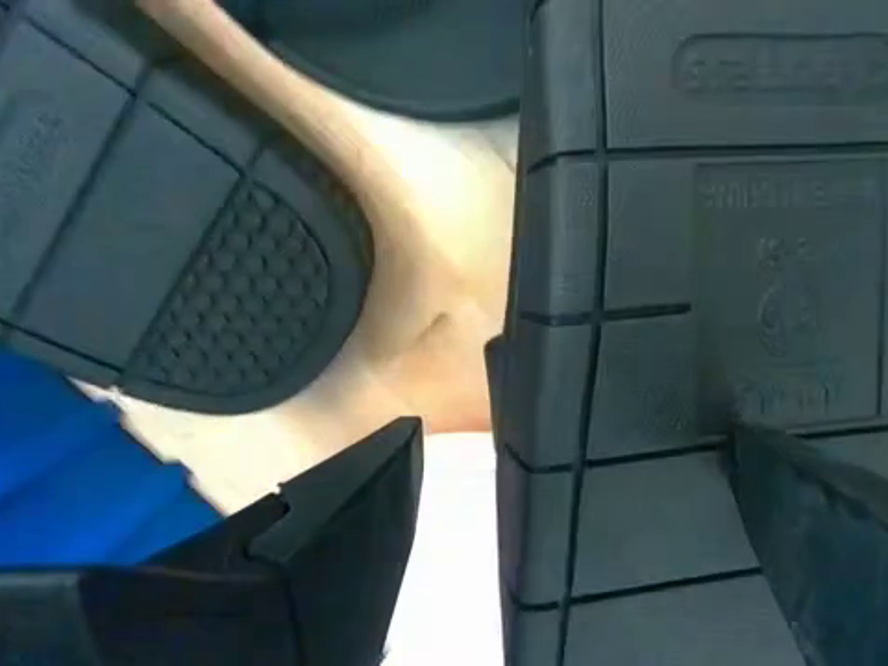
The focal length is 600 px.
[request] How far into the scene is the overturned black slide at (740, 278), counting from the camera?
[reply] 4.2 inches
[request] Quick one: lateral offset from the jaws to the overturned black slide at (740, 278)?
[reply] right by 1.1 inches
